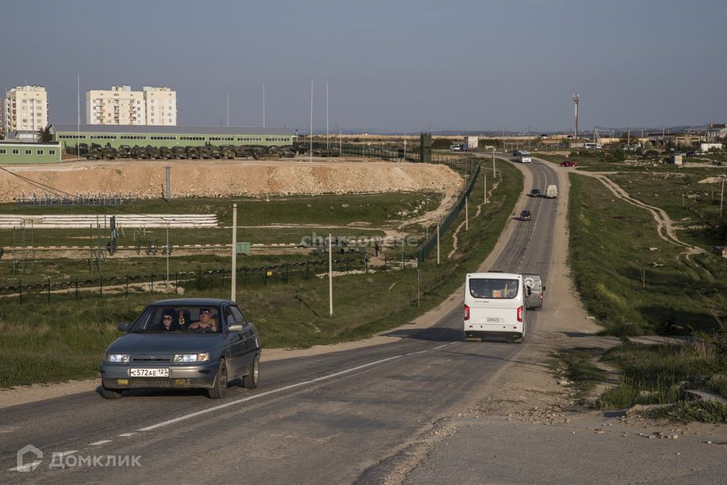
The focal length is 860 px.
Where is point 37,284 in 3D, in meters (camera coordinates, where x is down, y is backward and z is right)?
(2.57, -52.99, -20.12)

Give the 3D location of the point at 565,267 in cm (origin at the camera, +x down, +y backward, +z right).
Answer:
(204, -7121, 1676)

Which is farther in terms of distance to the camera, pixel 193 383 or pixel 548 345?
pixel 548 345

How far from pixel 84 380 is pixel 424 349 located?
13.3 m

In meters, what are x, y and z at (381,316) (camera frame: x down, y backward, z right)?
(4.28, -49.36, 1.01)

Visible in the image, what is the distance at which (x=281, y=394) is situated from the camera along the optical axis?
15233mm

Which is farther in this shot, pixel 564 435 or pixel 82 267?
pixel 82 267

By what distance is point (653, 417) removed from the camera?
39.8 feet

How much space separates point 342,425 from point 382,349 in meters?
16.4

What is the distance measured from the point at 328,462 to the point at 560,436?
3414 millimetres

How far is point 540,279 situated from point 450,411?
125 feet

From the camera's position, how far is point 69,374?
17.9m

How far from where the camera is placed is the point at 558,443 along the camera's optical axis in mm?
10962

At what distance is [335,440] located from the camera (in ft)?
36.4

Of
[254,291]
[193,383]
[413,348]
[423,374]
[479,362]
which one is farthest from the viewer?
[254,291]

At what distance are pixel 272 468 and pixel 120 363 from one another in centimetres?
506

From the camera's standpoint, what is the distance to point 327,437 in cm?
1130

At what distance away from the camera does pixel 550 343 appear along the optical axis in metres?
33.1

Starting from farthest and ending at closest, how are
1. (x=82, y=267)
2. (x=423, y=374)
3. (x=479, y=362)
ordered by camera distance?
1. (x=82, y=267)
2. (x=479, y=362)
3. (x=423, y=374)

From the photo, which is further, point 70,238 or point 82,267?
point 70,238

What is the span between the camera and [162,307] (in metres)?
15.2

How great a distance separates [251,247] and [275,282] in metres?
21.0

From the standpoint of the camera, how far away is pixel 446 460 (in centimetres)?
993
